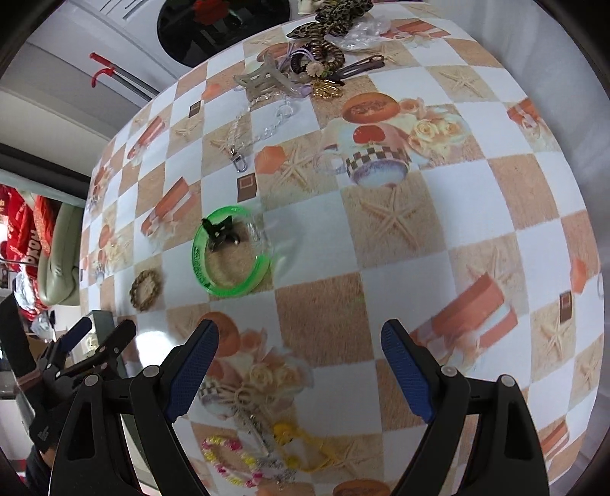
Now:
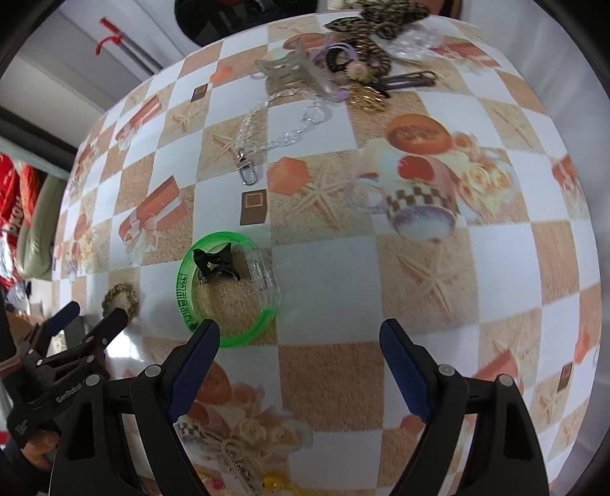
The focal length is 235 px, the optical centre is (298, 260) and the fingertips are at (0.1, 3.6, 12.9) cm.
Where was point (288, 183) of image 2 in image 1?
[270, 165]
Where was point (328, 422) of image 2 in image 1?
[323, 356]
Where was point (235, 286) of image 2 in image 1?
[238, 248]
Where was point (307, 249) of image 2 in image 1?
[289, 209]
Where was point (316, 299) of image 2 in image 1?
[299, 246]
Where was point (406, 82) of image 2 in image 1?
[358, 69]
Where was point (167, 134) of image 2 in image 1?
[173, 146]
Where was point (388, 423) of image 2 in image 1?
[378, 353]
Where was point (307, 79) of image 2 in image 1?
[278, 84]
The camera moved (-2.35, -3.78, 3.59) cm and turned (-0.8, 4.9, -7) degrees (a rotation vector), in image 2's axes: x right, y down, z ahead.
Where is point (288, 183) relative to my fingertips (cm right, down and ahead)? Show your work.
In image 1: (270, 165)
Lens distortion: small
Corrected for the turn = (270, 165) rotated by (0.8, -4.9, 7) degrees = (261, 156)
Parallax in x = 261 - 288 = -27 px
Pixels from centre = 261 - 298 = -37 px
Depth = (focal length * move right - pixels from centre * move ahead) / parallax = (235 * (-2.35) - (-37) * 3.59) / (-27) = (-552.25 - (-132.83)) / (-27) = -419.42 / (-27) = 15.5 cm
Right of the camera = (x - centre x) * depth / focal length = (288 - 298) * 15.5 / 235 = -0.7 cm
Down from the camera = (y - centre y) * depth / focal length = (183 - 260) * 15.5 / 235 = -5.1 cm
Offset = (right, down, depth) - fingertips = (-0.7, -5.1, 15.5) - (0.1, 3.6, 12.9) = (-0.8, -8.7, 2.6) cm
Between the fingers? no
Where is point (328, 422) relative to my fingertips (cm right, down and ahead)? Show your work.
In image 1: (323, 356)
Lens distortion: too large to triangulate
Estimated depth ≈ 12.6 cm
Right of the camera ≈ 1.9 cm
Down from the camera ≈ 10.6 cm
Offset = (right, down, depth) - fingertips = (1.9, 10.6, 12.6) - (0.1, 3.6, 12.9) = (1.8, 7.0, -0.3) cm
Between the fingers? no
